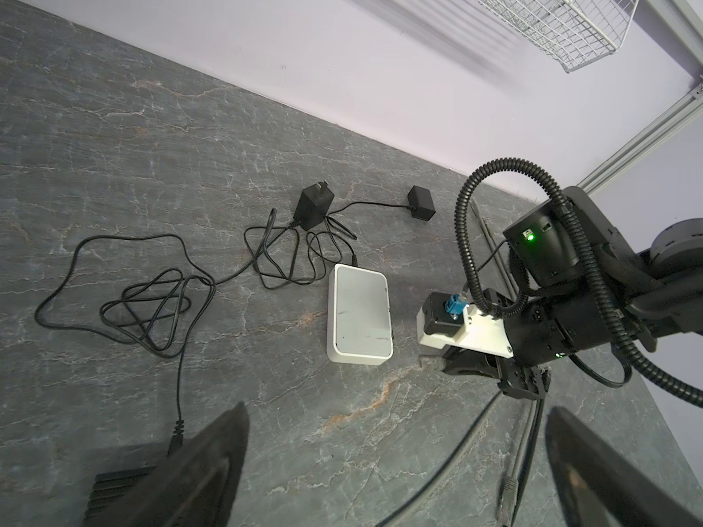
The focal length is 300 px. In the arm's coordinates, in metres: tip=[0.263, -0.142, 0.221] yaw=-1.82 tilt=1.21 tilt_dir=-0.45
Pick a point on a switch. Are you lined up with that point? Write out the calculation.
Switch: pixel (360, 319)
Spot straight below the gripper: (258, 487)
Error right in the image ~ 0.068 m
Error up in the image ~ 0.144 m
Image right, in the arm's axes = (cos(yaw), sin(yaw)) = (cos(-1.82), sin(-1.82)) = (-0.247, -0.969)
Image up, in the arm's axes = (-sin(yaw), cos(yaw)) = (0.969, -0.247)
Move = error right * image right + error up * image up = 0.068 * (-0.247, -0.969) + 0.144 * (0.969, -0.247) = (0.123, -0.101) m
New position = tip + move = (0.263, -0.142) + (0.123, -0.101) = (0.386, -0.243) m
Distance to move = sqrt(0.123**2 + (-0.101)**2) = 0.159 m
Lined up (within 0.02 m)? 0.159 >= 0.02, so no
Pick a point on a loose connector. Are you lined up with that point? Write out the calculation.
Loose connector: pixel (507, 490)
Spot straight below the gripper: (258, 487)
Error right in the image ~ 0.263 m
Error up in the image ~ 0.005 m
Image right, in the arm's axes = (cos(yaw), sin(yaw)) = (cos(-1.82), sin(-1.82)) = (-0.247, -0.969)
Image up, in the arm's axes = (-sin(yaw), cos(yaw)) = (0.969, -0.247)
Move = error right * image right + error up * image up = 0.263 * (-0.247, -0.969) + 0.005 * (0.969, -0.247) = (-0.060, -0.256) m
New position = tip + move = (0.263, -0.142) + (-0.060, -0.256) = (0.203, -0.398) m
Distance to move = sqrt((-0.060)**2 + (-0.256)**2) = 0.263 m
Lined up (within 0.02 m)? 0.263 >= 0.02, so no
